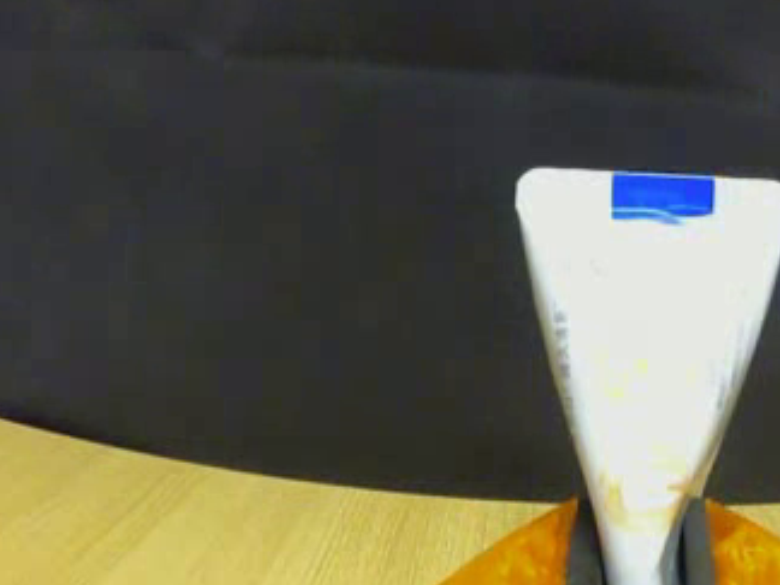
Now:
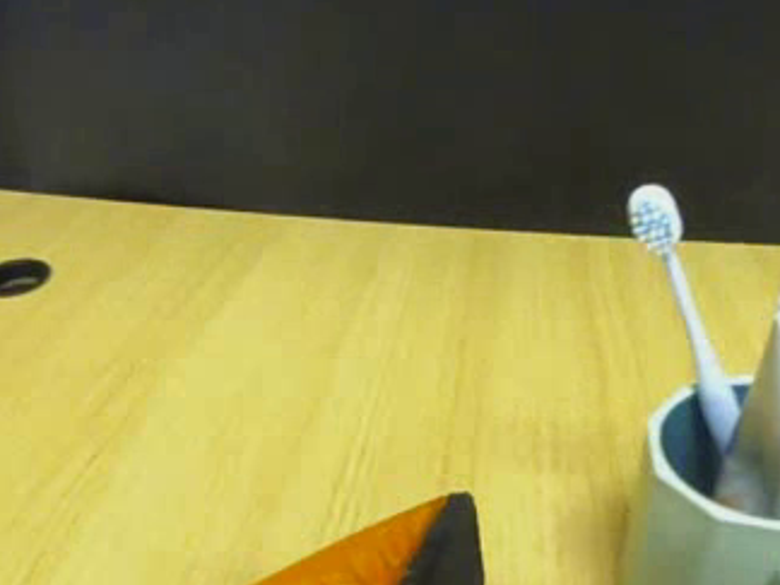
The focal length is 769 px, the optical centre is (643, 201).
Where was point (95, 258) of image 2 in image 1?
[13, 486]
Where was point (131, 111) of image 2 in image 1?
[53, 341]
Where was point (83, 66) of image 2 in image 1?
[7, 287]
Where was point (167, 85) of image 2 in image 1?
[85, 319]
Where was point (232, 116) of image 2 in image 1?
[148, 358]
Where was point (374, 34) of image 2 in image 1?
[282, 285]
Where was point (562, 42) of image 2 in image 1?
[478, 297]
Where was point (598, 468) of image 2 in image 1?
out of view
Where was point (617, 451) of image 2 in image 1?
out of view
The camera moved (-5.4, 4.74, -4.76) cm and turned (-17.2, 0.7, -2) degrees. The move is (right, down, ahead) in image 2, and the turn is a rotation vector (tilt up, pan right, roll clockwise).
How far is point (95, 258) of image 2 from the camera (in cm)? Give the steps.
Match in image 1: (13, 486)
Lens distortion: too large to triangulate
Depth by eye ~ 46.4 cm
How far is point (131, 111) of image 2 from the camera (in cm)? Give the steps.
Match in image 1: (53, 341)
Lens distortion: too large to triangulate
Depth by eye ~ 51.0 cm
